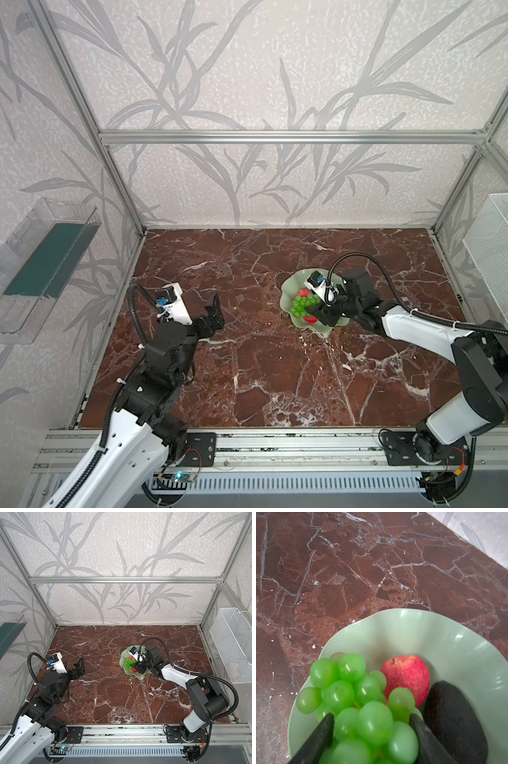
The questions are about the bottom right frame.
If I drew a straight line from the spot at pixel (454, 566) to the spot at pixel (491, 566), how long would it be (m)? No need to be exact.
approximately 0.09 m
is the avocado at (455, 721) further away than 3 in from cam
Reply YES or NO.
YES
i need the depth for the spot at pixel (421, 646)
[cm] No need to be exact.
approximately 18 cm
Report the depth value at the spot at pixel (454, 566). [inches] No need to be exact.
approximately 13 in
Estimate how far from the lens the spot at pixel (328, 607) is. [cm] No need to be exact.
approximately 24 cm
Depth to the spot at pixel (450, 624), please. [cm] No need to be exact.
approximately 18 cm
